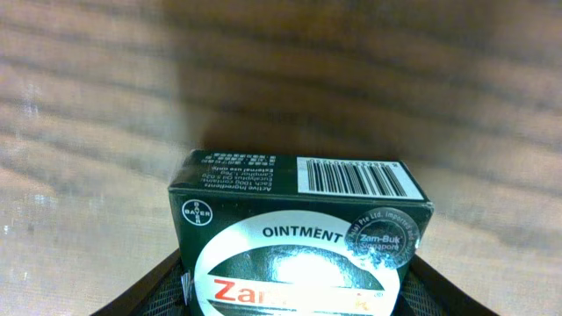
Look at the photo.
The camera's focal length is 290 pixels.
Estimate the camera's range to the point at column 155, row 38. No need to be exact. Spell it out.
Seven centimetres.
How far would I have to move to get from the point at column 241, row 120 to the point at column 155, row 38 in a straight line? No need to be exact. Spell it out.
Three centimetres.
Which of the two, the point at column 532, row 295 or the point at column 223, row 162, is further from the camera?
The point at column 532, row 295.
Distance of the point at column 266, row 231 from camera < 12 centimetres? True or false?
True.
